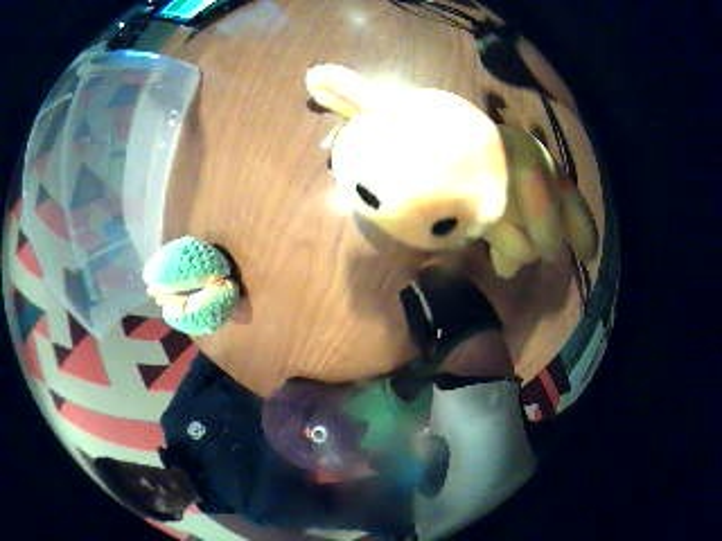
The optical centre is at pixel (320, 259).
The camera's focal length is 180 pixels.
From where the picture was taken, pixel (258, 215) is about 12.7 cm away.
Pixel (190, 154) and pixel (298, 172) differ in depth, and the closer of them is pixel (298, 172).
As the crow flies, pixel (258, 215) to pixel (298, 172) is 4.6 cm.
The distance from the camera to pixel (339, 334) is 14.0 cm.
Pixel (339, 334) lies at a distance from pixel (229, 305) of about 9.8 cm.
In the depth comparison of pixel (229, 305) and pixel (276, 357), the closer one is pixel (229, 305).
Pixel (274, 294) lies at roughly 14.9 cm from the camera.
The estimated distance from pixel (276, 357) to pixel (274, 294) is 9.4 cm.
